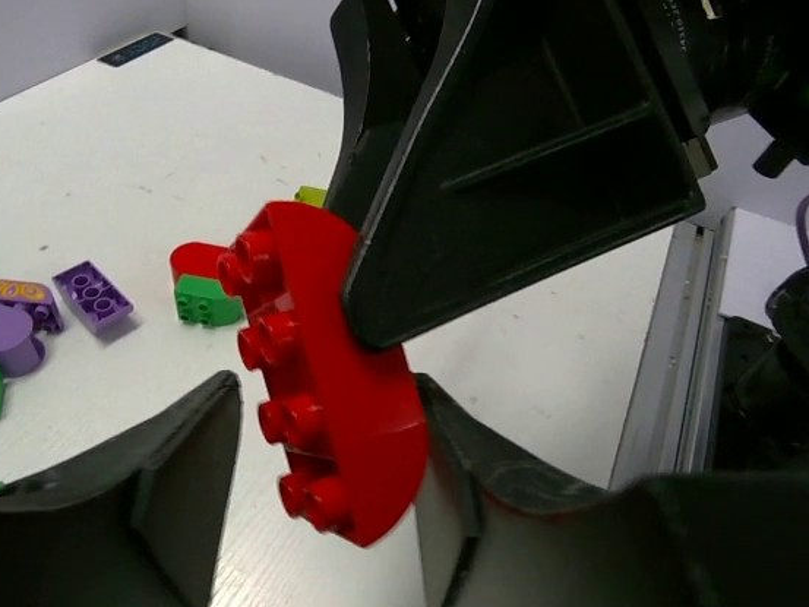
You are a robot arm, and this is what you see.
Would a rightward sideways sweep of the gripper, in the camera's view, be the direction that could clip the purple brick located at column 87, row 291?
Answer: no
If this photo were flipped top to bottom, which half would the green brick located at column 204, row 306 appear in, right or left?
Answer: left
